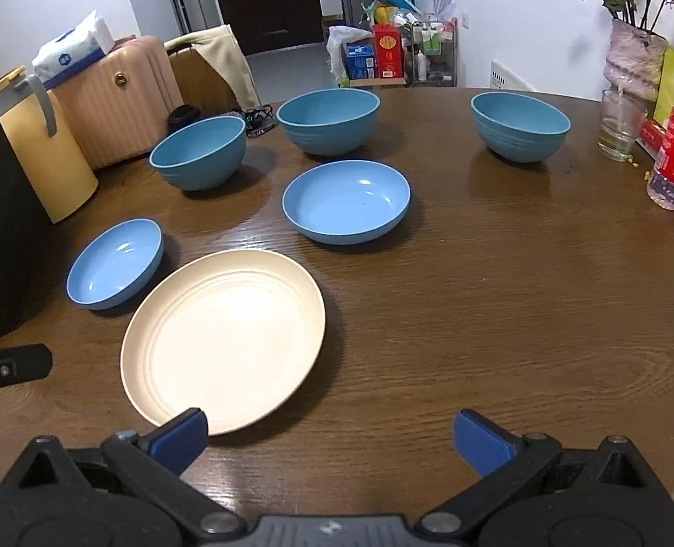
the surface at (x=37, y=282) distance to camera: 474mm.
the surface at (x=295, y=194)/the surface at (x=244, y=28) closer to camera: The surface at (x=295, y=194).
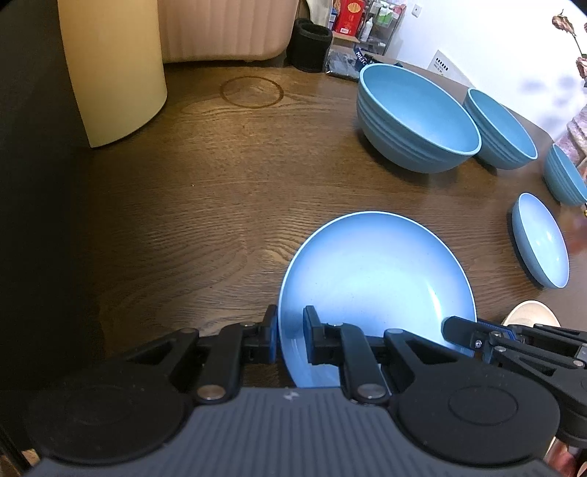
the surface at (x=241, y=197) distance to camera: 237mm.
the surface at (x=478, y=184)/the surface at (x=408, y=26) closer to camera: The surface at (x=478, y=184).
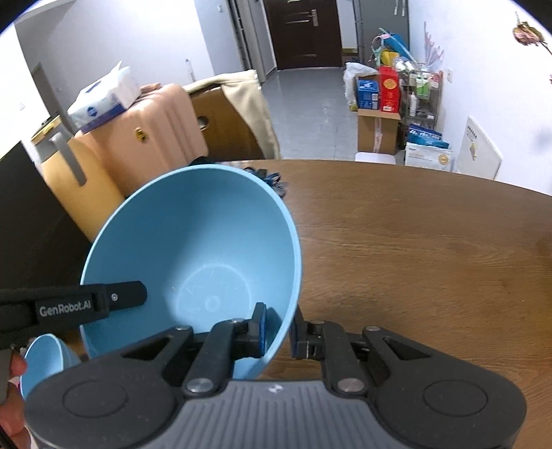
the surface at (x=159, y=191) distance to camera: 163mm.
the surface at (x=329, y=125)/the surface at (x=457, y=113) closer to camera: The surface at (x=457, y=113).
